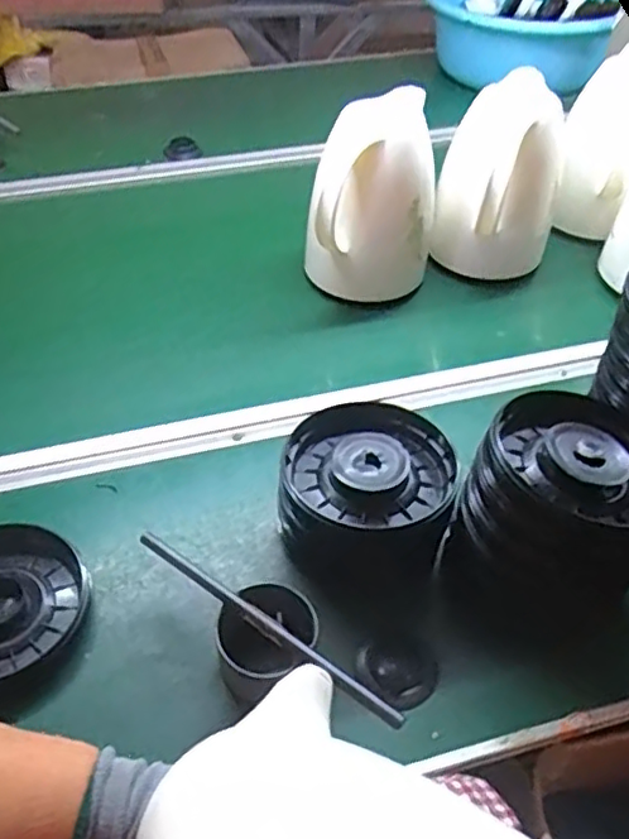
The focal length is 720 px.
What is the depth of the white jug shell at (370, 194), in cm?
81.2
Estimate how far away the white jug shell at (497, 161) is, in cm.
82.5
